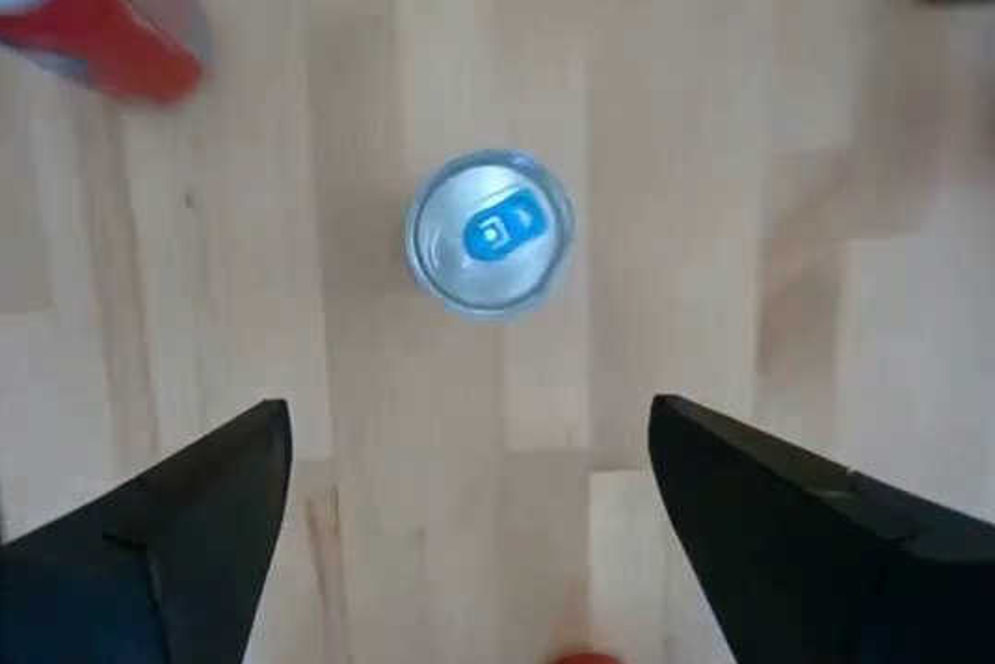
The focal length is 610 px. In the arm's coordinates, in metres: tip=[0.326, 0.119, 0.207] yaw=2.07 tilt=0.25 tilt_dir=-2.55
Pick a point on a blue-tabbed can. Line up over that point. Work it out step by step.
Blue-tabbed can: pixel (491, 227)
Spot straight below the gripper: (443, 326)
Error right in the picture ≈ 0.011 m
Error up in the picture ≈ 0.043 m
Picture right, in the arm's axes = (cos(yaw), sin(yaw)) = (cos(2.07), sin(2.07)) = (-0.479, 0.878)
Picture up, in the arm's axes = (-sin(yaw), cos(yaw)) = (-0.878, -0.479)
Move = error right × picture right + error up × picture up = 0.011 × (-0.479, 0.878) + 0.043 × (-0.878, -0.479) = (-0.043, -0.011) m
Target = tip + move = (0.326, 0.119) + (-0.043, -0.011) = (0.283, 0.108) m
Length of the move = √((-0.043)² + (-0.011)²) = 0.044 m
Lined up to begin with (within 0.02 m)? 0.044 ≥ 0.02, so no
